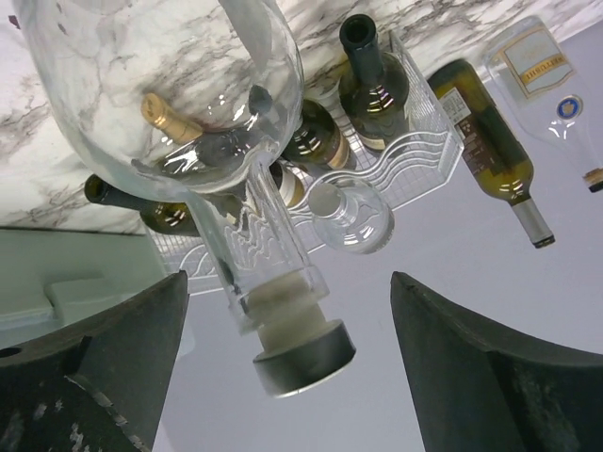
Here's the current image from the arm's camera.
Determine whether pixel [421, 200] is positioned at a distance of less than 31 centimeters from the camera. no
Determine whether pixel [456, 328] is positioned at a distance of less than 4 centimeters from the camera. no
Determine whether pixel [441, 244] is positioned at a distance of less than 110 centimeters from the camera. yes
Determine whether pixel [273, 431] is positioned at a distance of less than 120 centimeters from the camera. yes
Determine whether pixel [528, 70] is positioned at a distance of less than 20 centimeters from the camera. no
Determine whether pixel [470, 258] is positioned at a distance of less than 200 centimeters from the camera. yes
